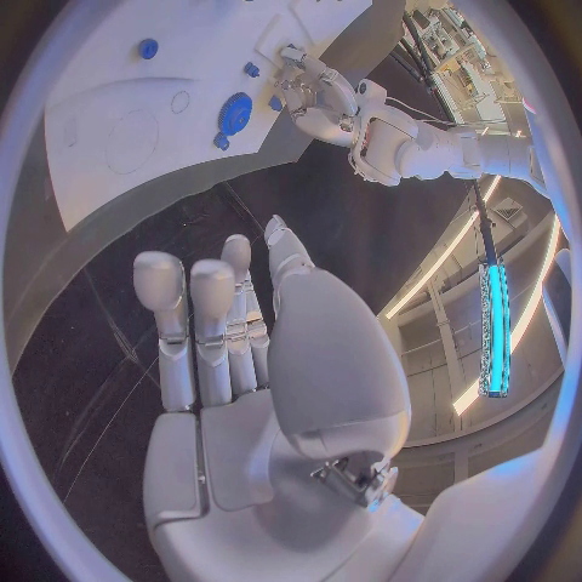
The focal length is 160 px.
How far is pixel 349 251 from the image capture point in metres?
1.04

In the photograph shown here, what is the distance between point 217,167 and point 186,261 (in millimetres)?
556

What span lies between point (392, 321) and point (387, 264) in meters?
1.65

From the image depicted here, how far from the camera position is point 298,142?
51.4 centimetres

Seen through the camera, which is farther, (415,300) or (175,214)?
(415,300)

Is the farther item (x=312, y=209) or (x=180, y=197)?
(x=312, y=209)

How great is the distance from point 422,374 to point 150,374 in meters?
3.28

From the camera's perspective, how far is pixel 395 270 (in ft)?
3.41

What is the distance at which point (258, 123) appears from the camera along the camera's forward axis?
0.26 m

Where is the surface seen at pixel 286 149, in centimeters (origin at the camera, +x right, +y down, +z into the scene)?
(0.6, -39.3, 48.9)

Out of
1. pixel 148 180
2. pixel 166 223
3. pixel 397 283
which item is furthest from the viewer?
pixel 397 283

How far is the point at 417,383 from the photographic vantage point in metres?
2.01

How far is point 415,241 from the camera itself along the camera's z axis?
927 mm

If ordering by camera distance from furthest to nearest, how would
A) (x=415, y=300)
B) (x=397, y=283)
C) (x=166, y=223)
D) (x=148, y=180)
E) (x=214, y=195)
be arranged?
(x=415, y=300)
(x=397, y=283)
(x=214, y=195)
(x=166, y=223)
(x=148, y=180)

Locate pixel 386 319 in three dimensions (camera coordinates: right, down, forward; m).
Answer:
(1.496, 0.344, 2.137)

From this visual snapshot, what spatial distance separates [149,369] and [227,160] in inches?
25.87

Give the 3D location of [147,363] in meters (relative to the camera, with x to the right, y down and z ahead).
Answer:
(-0.545, 0.230, 0.485)

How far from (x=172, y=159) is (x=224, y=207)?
0.80m

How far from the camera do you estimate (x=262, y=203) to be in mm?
948

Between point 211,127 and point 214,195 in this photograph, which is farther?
point 214,195

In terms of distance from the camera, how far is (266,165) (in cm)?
46.8

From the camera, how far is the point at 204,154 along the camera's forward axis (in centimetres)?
21.5

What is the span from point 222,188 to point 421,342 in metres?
3.16
